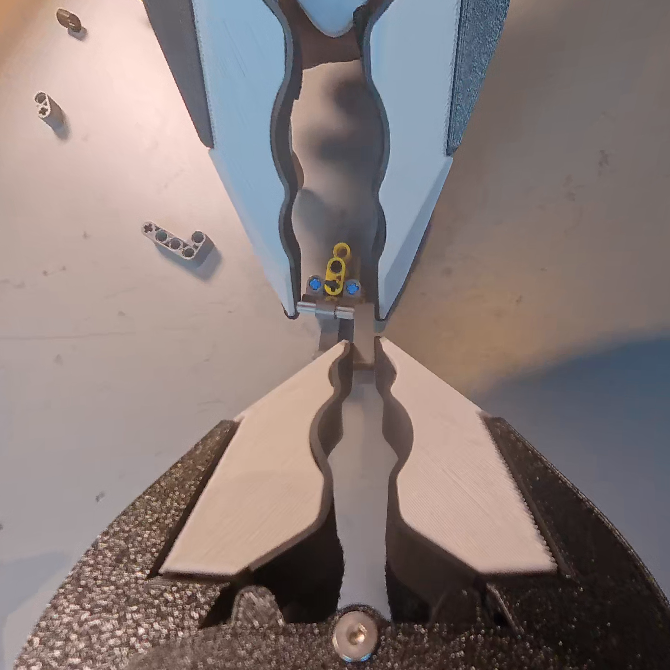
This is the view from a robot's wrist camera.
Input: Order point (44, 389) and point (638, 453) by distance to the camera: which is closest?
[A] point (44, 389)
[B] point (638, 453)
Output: B
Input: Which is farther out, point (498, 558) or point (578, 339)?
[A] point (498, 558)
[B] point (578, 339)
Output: B
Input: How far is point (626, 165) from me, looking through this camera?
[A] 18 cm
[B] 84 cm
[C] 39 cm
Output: A
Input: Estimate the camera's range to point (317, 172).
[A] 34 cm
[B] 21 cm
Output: B
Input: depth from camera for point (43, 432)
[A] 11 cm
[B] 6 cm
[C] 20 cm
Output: C
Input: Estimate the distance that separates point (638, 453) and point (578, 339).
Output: 5 cm
